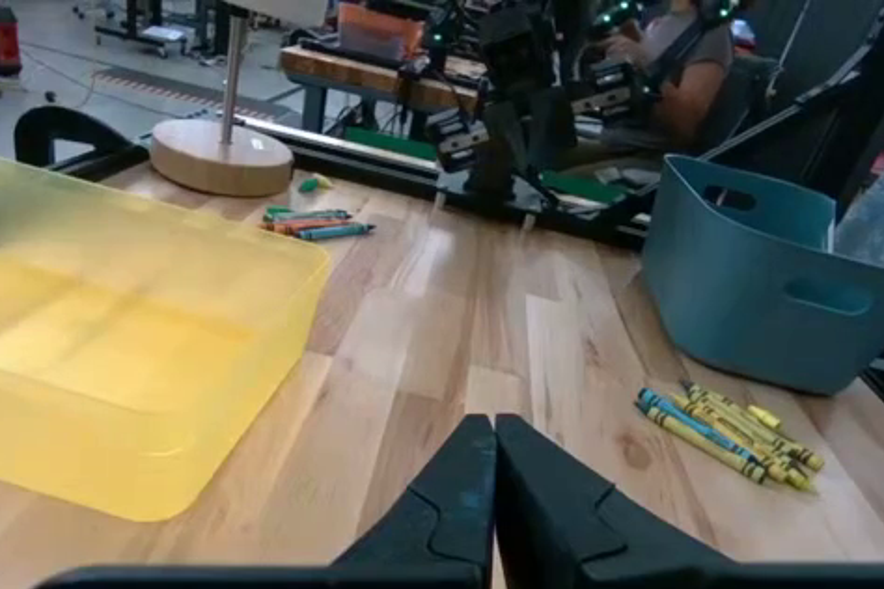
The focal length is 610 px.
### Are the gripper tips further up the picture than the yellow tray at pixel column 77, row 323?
no

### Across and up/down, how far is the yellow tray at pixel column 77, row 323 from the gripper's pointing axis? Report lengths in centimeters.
23.1 to the left, 5.9 down

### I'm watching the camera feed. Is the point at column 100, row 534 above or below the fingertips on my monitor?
below

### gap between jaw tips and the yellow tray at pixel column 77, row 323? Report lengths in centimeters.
34.4

